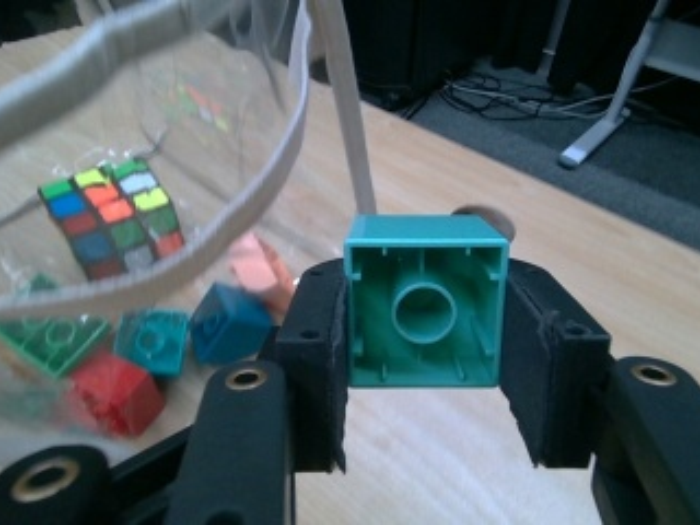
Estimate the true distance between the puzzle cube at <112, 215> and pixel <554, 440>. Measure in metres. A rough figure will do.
0.25
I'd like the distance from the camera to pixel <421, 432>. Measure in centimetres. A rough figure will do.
24
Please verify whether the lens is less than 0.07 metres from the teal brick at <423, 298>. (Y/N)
N.
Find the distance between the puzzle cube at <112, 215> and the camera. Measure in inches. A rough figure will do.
10
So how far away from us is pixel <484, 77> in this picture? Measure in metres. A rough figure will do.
1.95
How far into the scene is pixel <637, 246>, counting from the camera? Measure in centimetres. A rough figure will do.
34
